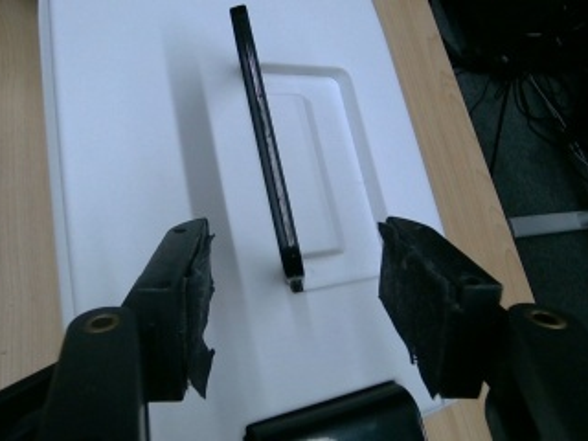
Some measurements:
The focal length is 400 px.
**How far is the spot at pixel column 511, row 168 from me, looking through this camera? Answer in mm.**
1516

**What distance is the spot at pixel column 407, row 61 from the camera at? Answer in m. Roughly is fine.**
0.47

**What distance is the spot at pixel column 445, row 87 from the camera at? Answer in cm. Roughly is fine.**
48

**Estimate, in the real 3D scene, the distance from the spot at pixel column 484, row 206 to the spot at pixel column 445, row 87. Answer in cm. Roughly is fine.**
15

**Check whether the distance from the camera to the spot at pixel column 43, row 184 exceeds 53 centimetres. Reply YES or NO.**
NO.

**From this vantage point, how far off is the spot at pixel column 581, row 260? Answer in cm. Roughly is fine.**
153

